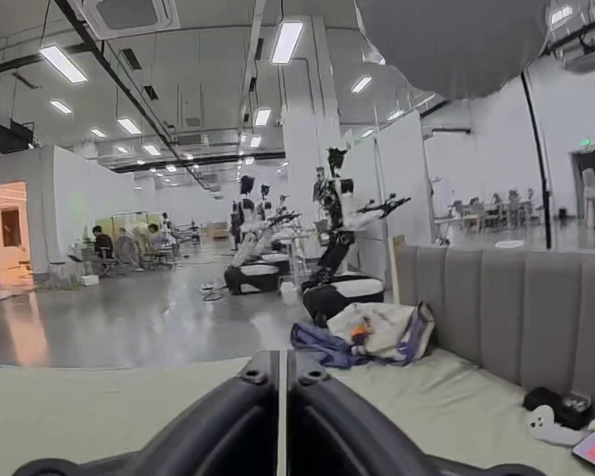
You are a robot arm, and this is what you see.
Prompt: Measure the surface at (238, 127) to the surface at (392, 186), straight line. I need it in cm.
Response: About 534.8 cm apart.

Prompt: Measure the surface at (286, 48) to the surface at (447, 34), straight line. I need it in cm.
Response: About 406.4 cm apart.

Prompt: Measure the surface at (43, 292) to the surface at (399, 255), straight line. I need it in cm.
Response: About 612.6 cm apart.

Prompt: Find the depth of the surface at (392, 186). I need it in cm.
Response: It's roughly 343.3 cm from the lens.

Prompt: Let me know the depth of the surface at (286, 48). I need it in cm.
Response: Approximately 443.8 cm.

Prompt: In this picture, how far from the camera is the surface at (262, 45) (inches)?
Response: About 249.8 in from the camera.

